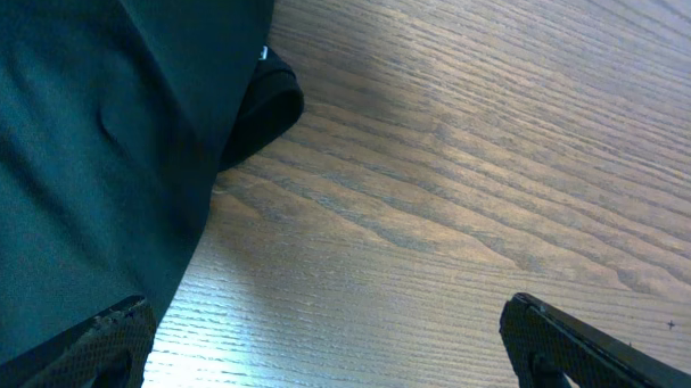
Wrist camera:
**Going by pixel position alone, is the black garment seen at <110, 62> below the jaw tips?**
No.

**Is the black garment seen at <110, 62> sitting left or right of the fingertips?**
Left.

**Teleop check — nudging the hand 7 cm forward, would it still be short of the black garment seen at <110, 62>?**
Yes.

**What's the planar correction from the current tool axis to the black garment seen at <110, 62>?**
Left by 9.3 cm; up by 5.0 cm.

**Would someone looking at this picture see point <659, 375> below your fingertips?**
Yes.

